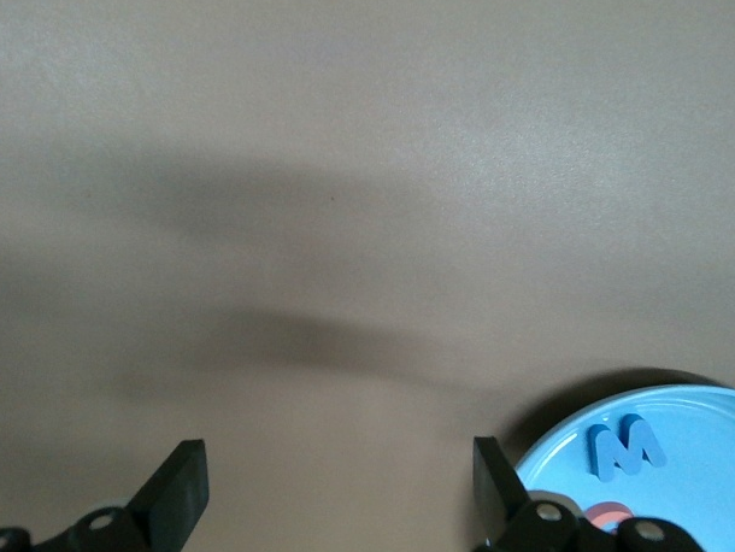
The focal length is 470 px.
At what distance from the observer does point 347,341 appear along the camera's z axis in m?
0.255

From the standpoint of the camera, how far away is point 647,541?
0.302 feet

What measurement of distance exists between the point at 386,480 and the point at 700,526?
18.5cm

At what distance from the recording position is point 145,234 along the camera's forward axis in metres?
0.246

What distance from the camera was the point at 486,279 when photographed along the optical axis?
0.245m

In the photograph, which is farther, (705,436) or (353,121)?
(705,436)

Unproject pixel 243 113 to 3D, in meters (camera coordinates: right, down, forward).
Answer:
(-0.061, -0.080, 0.231)

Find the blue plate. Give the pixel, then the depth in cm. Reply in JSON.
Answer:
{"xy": [706, 467], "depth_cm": 26.0}

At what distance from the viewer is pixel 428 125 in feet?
0.752

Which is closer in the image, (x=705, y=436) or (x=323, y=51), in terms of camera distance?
(x=323, y=51)

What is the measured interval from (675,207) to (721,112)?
4.9 cm

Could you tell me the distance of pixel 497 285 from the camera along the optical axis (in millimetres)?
246

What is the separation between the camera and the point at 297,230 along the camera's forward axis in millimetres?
243

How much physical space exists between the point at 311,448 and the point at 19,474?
0.584ft

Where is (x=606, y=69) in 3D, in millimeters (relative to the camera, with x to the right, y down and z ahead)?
(115, -99, 221)

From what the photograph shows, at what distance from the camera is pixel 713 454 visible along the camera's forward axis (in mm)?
258

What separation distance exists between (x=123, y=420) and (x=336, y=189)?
0.598 feet

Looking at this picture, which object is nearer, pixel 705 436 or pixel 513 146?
pixel 513 146
